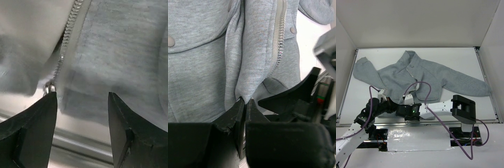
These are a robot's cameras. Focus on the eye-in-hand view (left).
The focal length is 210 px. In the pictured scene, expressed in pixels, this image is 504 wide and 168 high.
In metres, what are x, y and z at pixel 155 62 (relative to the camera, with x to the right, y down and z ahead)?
(0.047, -0.014, 0.137)

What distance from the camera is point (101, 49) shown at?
13.6cm

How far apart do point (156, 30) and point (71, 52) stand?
5.7 centimetres

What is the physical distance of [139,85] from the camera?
0.142 metres

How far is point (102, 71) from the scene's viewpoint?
0.143m

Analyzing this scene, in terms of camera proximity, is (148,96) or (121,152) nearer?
(121,152)

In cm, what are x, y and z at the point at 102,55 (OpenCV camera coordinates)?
(1.2, -1.9, 13.8)

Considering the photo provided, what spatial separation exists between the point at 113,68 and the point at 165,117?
2.12 inches

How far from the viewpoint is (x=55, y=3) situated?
0.128m

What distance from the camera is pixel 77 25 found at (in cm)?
13.2

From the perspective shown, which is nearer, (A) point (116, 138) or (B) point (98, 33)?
(A) point (116, 138)

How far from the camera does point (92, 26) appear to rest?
13.1 cm

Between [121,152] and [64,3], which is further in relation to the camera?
[64,3]

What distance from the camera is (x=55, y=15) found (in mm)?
131

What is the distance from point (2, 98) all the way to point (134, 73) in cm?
10.9

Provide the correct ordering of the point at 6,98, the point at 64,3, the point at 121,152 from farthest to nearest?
the point at 6,98 → the point at 64,3 → the point at 121,152

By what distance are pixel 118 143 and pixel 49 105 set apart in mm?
47

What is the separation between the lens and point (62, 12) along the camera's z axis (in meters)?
0.131

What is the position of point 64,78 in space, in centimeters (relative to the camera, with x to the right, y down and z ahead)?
(-1.4, -0.4, 15.2)

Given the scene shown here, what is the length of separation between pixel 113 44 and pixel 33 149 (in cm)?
7.9

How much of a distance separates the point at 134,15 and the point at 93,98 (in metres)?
0.066

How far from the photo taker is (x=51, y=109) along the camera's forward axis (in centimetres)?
12.9

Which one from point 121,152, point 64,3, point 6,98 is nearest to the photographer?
point 121,152
